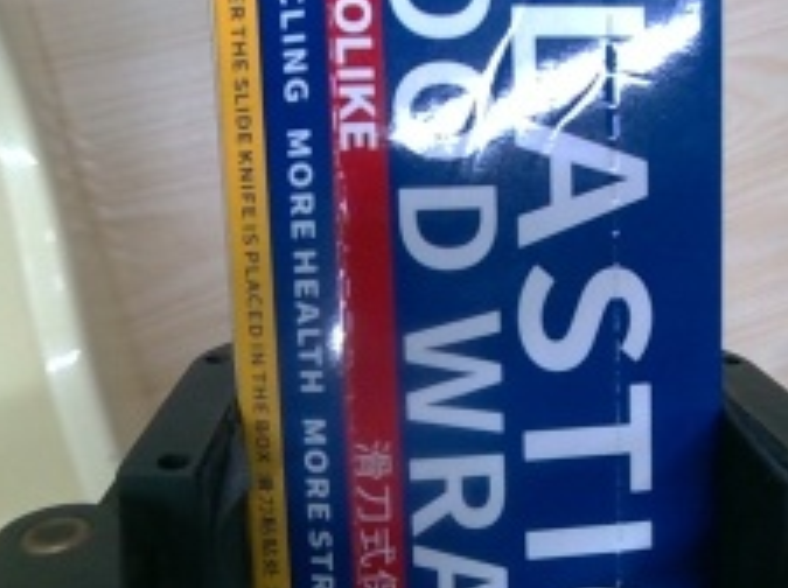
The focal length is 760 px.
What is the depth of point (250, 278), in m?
0.080
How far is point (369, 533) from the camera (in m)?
0.081
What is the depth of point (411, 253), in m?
0.080
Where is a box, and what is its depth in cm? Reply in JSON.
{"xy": [467, 71], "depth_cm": 7.8}
